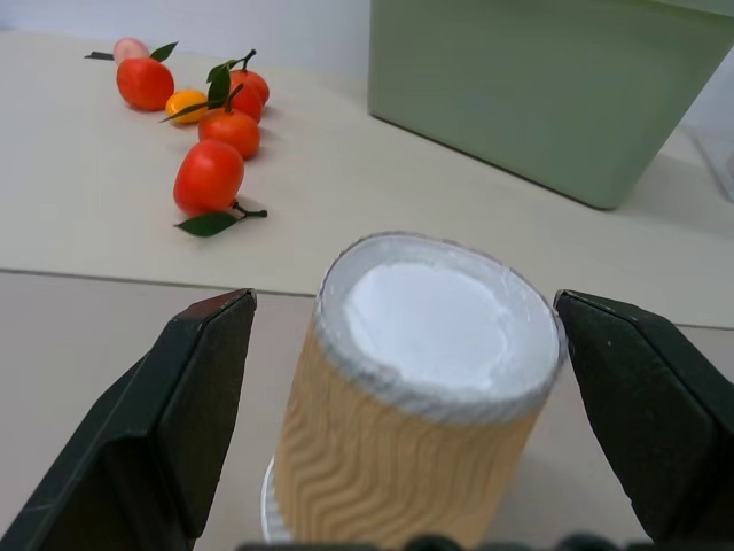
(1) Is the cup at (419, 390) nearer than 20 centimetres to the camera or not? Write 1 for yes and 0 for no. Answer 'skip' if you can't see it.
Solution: 1
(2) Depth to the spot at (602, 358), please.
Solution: 8.3 centimetres
